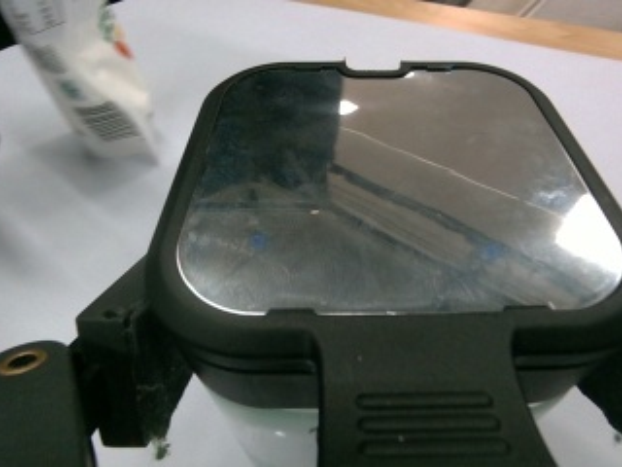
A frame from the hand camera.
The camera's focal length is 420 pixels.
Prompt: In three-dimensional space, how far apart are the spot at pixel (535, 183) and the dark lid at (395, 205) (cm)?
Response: A string stretched from the spot at pixel (535, 183) to the dark lid at (395, 205) would measure 2.7 cm.

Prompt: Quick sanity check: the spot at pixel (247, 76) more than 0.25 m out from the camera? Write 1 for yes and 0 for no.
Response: 0

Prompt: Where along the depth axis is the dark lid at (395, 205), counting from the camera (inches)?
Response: The dark lid at (395, 205) lies at roughly 2.9 in from the camera.

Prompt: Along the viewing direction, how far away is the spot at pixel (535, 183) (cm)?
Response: The spot at pixel (535, 183) lies at roughly 7.5 cm from the camera.

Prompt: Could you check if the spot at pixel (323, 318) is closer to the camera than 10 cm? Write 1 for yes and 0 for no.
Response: 1

